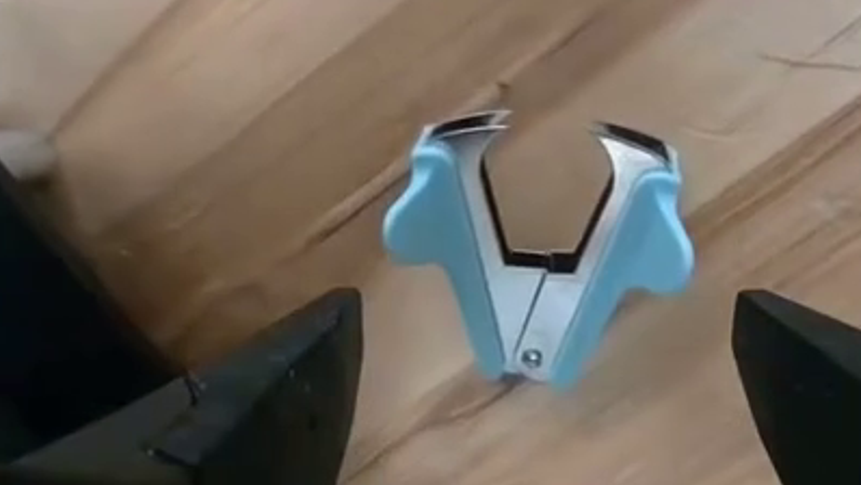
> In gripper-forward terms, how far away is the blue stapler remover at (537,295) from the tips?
2.0 centimeters
